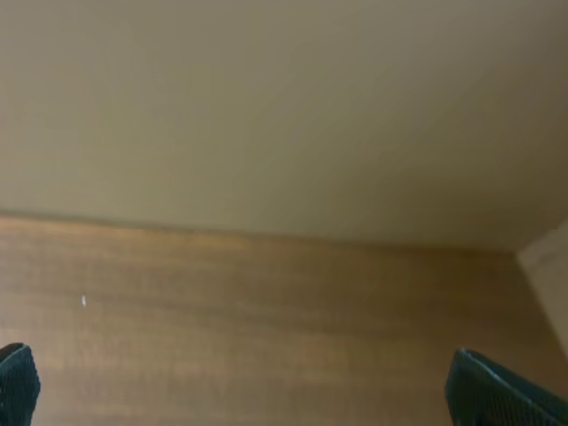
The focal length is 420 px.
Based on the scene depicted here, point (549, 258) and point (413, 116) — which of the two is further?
point (549, 258)

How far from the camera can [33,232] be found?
0.478 m

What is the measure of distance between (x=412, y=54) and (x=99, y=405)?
436 mm

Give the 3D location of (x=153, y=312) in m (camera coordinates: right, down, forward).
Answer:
(-0.148, 0.112, 0.465)

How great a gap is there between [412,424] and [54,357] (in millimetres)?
388

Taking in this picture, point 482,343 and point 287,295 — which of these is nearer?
point 287,295

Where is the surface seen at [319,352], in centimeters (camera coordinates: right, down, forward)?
(4.0, 16.2, 49.7)

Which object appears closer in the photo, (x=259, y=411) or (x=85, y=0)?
(x=85, y=0)

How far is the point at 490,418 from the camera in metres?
0.083

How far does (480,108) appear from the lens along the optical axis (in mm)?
443

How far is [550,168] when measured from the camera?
53.4 centimetres

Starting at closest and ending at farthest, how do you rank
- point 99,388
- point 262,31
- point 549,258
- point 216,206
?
point 262,31 → point 99,388 → point 216,206 → point 549,258

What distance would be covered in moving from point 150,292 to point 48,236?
0.468 ft

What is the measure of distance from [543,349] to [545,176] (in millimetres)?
235

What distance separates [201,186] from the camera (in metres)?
0.488

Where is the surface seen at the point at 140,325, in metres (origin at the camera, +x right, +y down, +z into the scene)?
(-0.159, 0.123, 0.451)

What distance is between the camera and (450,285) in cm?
61.9

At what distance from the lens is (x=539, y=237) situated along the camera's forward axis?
658mm

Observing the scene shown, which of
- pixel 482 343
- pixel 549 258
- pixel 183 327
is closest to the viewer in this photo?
pixel 183 327

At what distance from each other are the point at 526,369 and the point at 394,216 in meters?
0.254

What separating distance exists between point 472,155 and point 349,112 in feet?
0.555

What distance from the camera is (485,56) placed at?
39.5 centimetres

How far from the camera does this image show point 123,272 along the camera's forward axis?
482 mm
